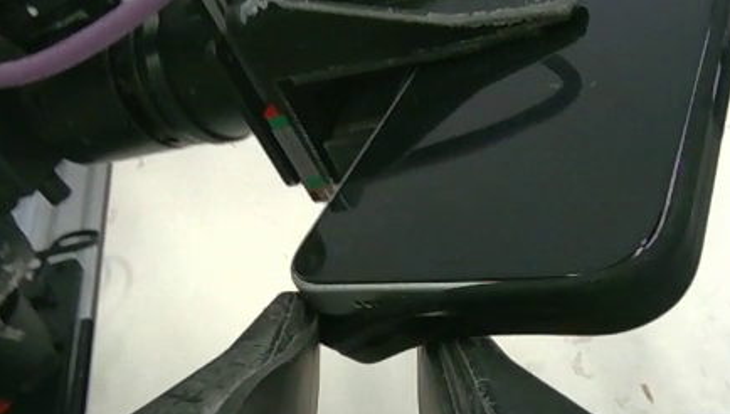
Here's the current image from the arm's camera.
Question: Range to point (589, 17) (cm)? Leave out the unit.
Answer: 16.1

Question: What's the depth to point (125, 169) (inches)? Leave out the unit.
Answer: 27.0

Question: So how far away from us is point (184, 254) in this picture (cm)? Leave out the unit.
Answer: 58.5

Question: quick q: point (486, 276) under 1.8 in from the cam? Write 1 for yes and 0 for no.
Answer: 0

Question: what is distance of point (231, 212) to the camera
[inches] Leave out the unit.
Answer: 24.1

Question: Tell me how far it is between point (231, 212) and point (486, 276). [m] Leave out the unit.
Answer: 0.516

